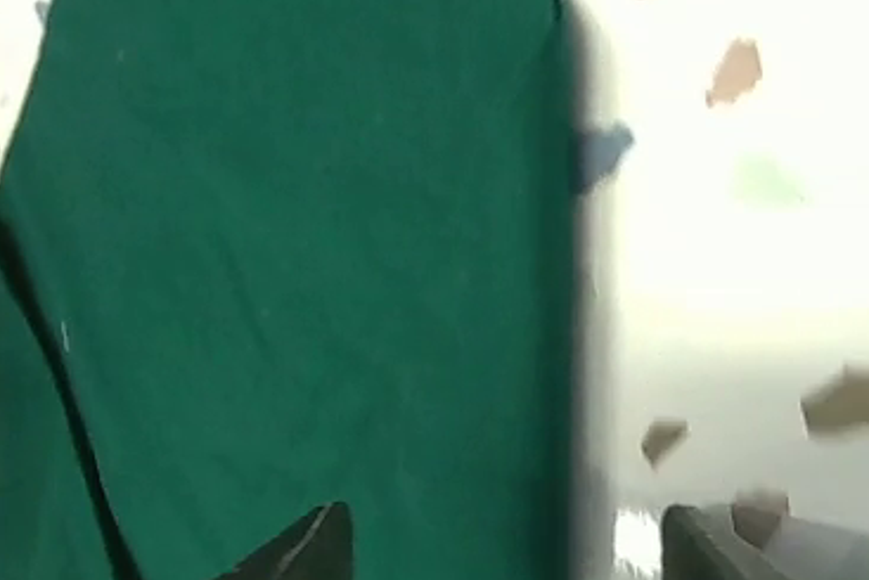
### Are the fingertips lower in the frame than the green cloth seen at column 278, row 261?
yes

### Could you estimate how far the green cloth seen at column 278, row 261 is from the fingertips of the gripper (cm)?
10.8 centimeters

